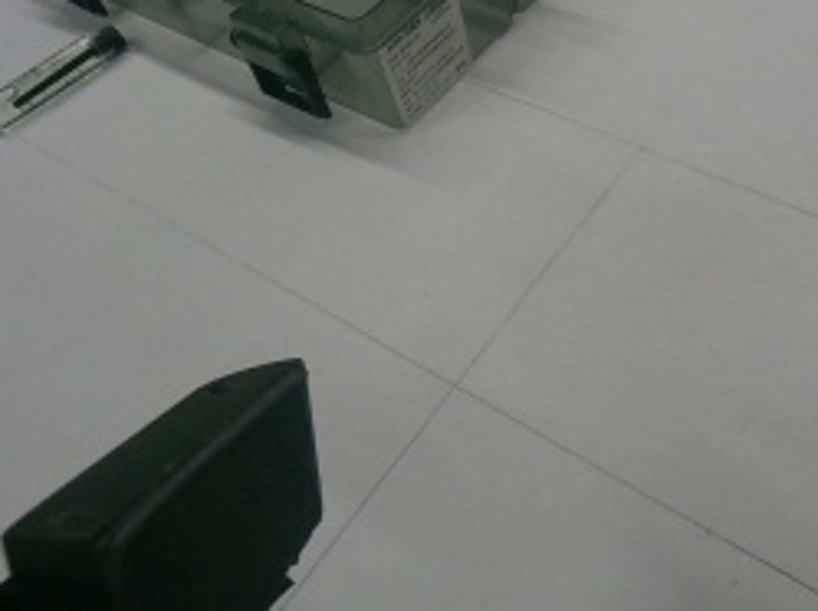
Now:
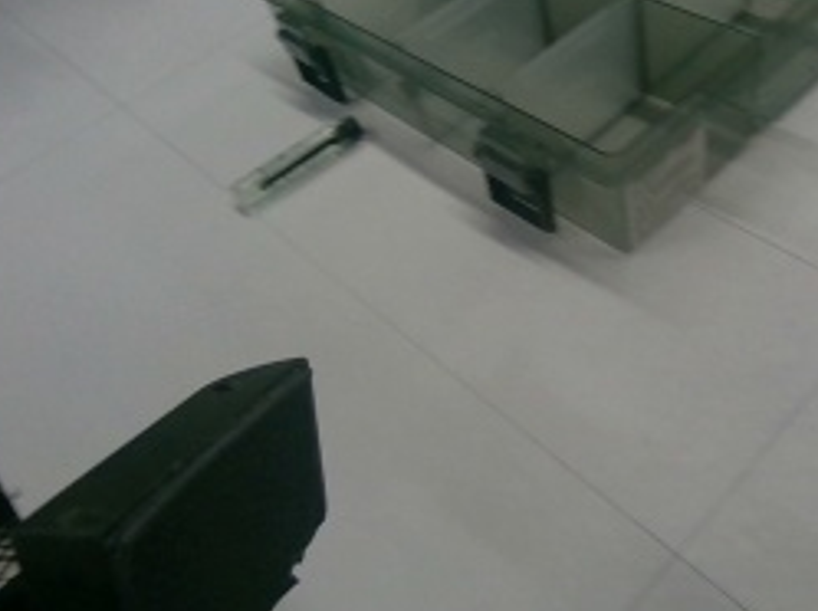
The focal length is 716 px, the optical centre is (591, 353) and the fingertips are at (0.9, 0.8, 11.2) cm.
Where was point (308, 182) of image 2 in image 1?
[70, 97]
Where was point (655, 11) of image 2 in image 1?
out of view
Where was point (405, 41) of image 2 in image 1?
out of view
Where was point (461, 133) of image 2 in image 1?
[224, 28]
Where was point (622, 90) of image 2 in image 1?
out of view
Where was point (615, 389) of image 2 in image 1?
[394, 252]
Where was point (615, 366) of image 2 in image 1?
[394, 232]
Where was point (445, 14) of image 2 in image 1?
out of view
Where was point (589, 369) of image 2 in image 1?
[369, 238]
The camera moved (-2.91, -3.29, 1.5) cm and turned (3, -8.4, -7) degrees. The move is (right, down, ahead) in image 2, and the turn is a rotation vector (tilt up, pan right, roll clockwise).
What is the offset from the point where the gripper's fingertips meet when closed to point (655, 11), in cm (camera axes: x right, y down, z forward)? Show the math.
Same point in image 1: out of view, so can't triangulate
Depth: about 22.5 cm
Right of the camera = (x - centre x) * depth / focal length = (655 - 591) * 22.5 / 716 = 2.0 cm
Down from the camera = (y - centre y) * depth / focal length = (11 - 353) * 22.5 / 716 = -10.7 cm
From the fingertips = (right, down, depth) - fingertips = (2.0, -10.7, 22.5) - (0.9, 0.8, 11.2) = (1.1, -11.5, 11.3) cm
Would closing now pinch that exact spot? no
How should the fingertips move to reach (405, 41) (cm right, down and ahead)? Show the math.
Same point in image 1: out of view, so can't triangulate
Depth: about 22.9 cm
Right of the camera = (x - centre x) * depth / focal length = (405 - 591) * 22.9 / 716 = -5.9 cm
Down from the camera = (y - centre y) * depth / focal length = (41 - 353) * 22.9 / 716 = -10.0 cm
From the fingertips = (right, down, depth) - fingertips = (-5.9, -10.0, 22.9) - (0.9, 0.8, 11.2) = (-6.8, -10.8, 11.7) cm
Would closing now pinch that exact spot? no
